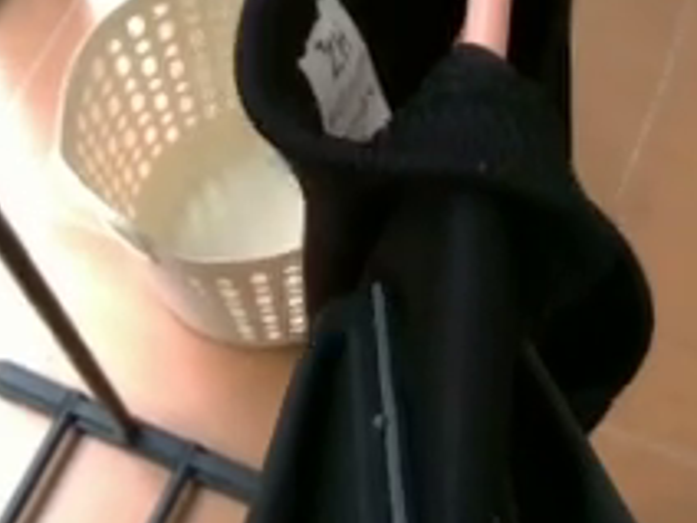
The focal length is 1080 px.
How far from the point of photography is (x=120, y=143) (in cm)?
130.3

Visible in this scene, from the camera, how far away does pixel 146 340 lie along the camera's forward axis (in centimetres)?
138.4

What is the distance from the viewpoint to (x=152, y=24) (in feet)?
4.157

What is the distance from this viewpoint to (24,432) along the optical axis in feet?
4.402

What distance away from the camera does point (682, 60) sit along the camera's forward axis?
1556mm

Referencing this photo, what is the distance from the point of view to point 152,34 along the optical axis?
127.3cm

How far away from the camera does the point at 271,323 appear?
1247 millimetres

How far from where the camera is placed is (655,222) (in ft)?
4.717

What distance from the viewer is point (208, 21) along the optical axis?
1312 mm
